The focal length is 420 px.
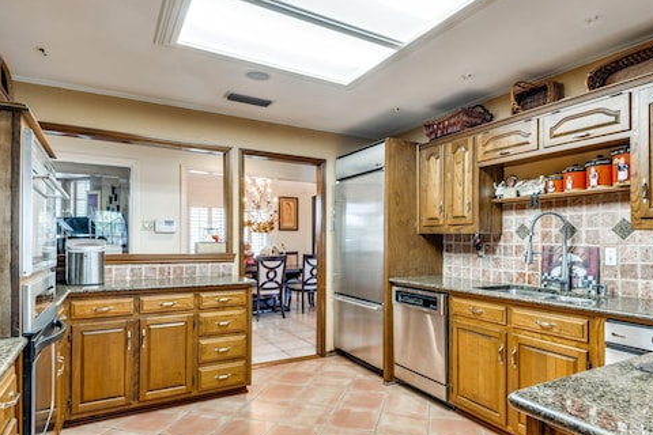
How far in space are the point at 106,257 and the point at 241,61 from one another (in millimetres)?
1895

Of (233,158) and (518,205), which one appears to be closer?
(518,205)

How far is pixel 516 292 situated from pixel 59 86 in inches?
144

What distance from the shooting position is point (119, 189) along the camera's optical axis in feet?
14.0

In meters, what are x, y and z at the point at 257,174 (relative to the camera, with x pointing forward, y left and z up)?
(6.22, 0.99, 0.62)

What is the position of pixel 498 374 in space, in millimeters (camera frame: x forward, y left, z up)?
(2525, -1066, -972)

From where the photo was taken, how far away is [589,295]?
8.01 feet

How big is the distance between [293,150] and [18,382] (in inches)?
122

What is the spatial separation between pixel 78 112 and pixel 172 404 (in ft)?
7.55

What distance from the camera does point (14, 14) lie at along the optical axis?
227 centimetres

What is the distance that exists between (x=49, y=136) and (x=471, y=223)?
352cm

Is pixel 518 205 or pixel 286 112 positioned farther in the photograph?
pixel 286 112

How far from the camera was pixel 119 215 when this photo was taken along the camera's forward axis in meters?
4.20

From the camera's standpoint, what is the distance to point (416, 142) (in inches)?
160

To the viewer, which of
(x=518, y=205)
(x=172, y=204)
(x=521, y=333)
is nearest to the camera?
(x=521, y=333)

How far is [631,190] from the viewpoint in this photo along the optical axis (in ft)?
7.02

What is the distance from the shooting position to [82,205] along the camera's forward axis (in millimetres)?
4051

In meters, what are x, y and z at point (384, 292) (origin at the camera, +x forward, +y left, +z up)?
(3.56, -0.50, -0.65)

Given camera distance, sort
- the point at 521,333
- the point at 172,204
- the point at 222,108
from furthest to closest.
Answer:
the point at 172,204 → the point at 222,108 → the point at 521,333

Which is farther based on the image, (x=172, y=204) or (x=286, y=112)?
(x=172, y=204)

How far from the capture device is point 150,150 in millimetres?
4493

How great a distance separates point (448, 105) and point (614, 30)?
4.63ft

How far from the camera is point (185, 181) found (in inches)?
180
